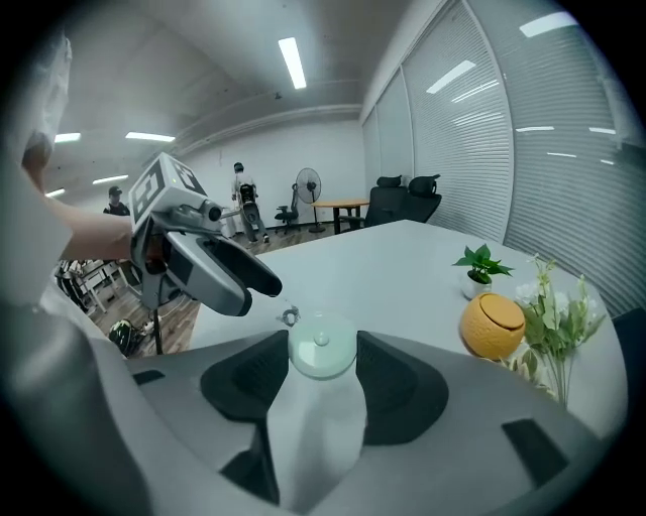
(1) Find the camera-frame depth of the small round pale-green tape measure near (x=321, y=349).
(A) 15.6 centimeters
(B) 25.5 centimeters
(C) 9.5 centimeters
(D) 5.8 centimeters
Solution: (C)
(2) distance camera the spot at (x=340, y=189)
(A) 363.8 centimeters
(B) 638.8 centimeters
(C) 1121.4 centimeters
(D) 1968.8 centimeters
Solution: (A)
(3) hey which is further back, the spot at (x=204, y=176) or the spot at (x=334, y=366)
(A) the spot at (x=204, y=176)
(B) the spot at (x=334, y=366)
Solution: (A)
